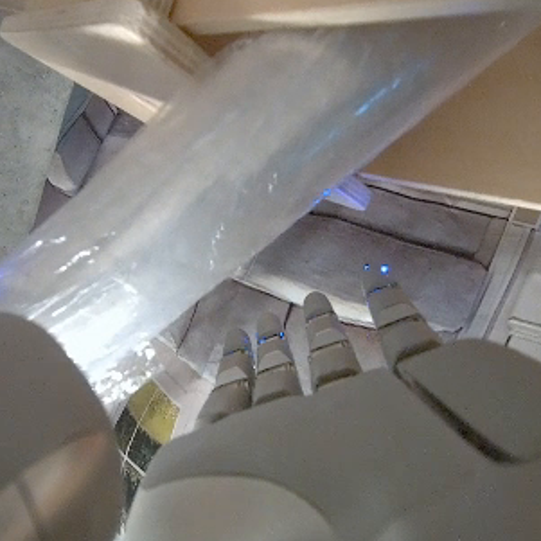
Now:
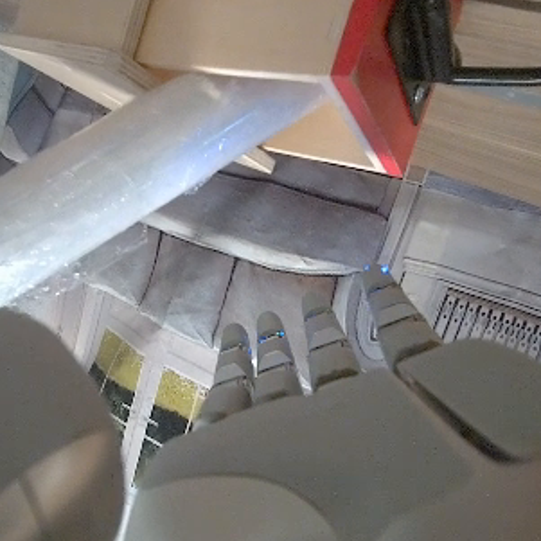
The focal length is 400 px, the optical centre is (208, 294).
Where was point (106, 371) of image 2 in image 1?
[138, 419]
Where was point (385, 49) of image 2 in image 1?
out of view
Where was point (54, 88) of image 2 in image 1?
[104, 113]
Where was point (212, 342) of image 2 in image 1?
hidden
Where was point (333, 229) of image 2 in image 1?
[414, 277]
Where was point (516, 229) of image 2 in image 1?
out of view
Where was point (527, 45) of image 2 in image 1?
out of view
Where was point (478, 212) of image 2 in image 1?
out of view
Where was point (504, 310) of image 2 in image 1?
out of view
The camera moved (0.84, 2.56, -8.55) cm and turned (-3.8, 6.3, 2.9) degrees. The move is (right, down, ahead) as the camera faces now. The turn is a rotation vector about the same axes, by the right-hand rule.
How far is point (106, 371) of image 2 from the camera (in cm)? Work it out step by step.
In image 1: (138, 419)
Lens distortion: small, but non-square pixels can throw off triangulation
Estimated depth ≈ 78.7 cm
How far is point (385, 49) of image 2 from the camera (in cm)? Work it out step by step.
In image 1: out of view, so can't triangulate
Estimated depth ≈ 15.6 cm
